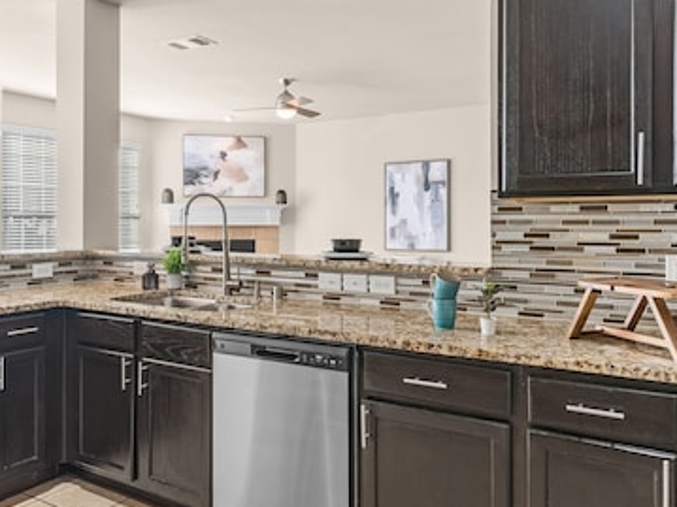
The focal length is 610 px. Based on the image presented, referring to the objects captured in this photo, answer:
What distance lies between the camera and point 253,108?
24.6ft

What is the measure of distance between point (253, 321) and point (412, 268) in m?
0.72

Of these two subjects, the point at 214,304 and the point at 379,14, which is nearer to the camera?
the point at 214,304

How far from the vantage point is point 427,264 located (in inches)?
104

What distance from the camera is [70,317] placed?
117 inches

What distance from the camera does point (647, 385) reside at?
169cm

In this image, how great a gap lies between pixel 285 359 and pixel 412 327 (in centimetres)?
49

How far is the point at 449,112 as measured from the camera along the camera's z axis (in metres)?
7.63

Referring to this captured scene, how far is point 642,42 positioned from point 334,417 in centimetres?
162

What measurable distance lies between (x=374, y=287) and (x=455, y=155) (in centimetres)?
523

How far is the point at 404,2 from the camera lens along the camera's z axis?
4.00 m

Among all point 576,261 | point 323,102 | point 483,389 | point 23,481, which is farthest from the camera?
point 323,102

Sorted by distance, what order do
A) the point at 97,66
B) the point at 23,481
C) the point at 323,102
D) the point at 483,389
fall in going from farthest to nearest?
1. the point at 323,102
2. the point at 97,66
3. the point at 23,481
4. the point at 483,389

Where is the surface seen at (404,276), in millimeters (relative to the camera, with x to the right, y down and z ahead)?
(286, 96, 2663)

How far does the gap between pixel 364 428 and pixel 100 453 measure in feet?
4.87

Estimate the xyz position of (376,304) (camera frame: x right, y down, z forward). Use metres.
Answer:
(0.17, 0.23, 2.74)

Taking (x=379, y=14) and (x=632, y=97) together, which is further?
(x=379, y=14)

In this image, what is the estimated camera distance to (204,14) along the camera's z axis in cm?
412

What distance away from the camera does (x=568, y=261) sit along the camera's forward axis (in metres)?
2.36

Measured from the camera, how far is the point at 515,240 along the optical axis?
2.45 meters

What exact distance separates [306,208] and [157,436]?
6.07 m

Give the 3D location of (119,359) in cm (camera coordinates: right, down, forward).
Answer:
(-101, 48, 279)
